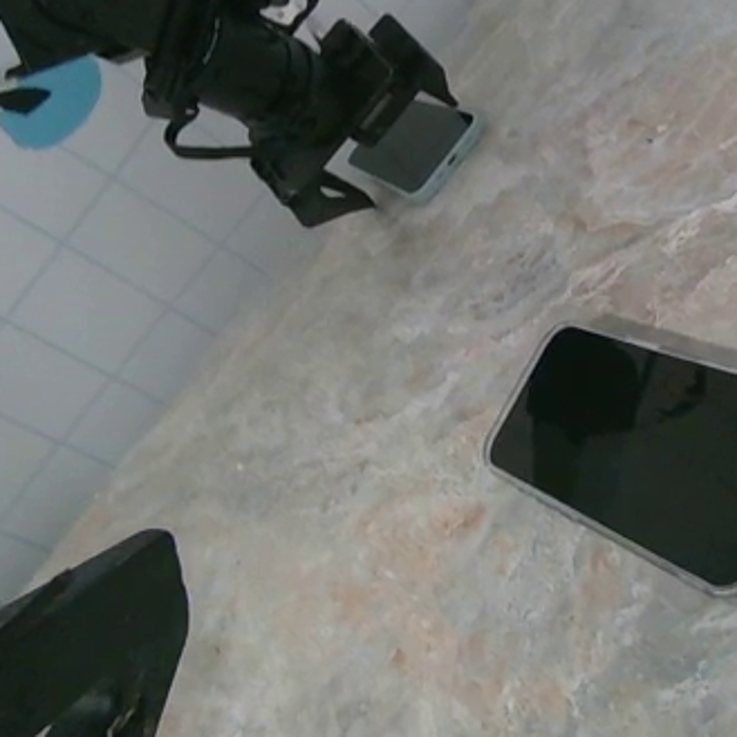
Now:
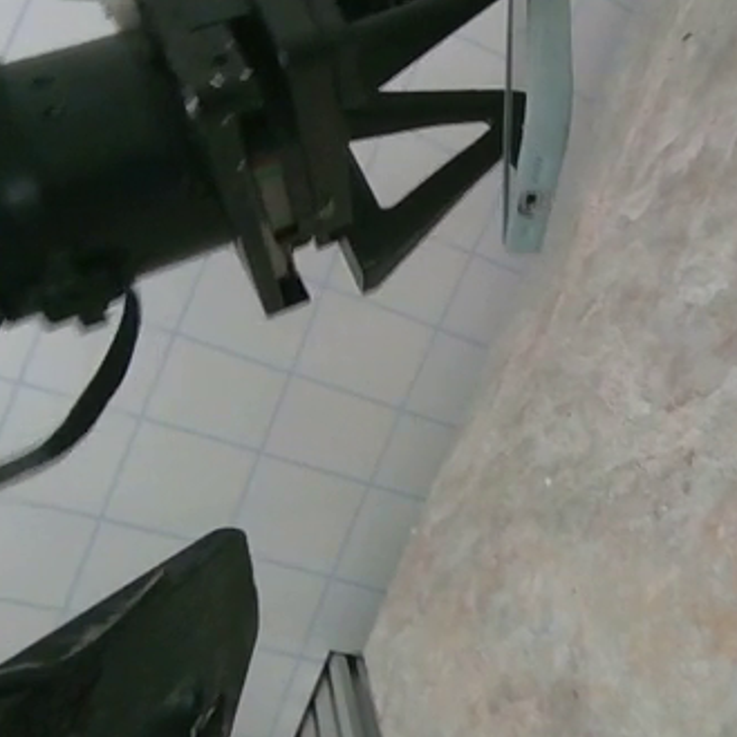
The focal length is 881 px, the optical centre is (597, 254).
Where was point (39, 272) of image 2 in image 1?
moved
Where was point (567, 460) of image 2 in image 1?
[262, 451]
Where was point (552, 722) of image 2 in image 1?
[191, 673]
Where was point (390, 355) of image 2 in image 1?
[115, 323]
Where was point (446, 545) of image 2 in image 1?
[128, 512]
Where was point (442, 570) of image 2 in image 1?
[118, 534]
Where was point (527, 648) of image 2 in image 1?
hidden
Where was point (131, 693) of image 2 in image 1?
on the gripper
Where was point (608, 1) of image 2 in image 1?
hidden
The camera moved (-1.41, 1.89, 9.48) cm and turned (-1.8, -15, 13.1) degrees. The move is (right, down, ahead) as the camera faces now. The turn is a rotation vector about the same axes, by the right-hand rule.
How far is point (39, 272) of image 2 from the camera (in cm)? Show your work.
Match in image 1: it moved, so can't triangulate
Depth ≈ 18.5 cm
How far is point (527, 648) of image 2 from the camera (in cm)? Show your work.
Match in image 1: hidden, so can't triangulate
Depth ≈ 43.6 cm
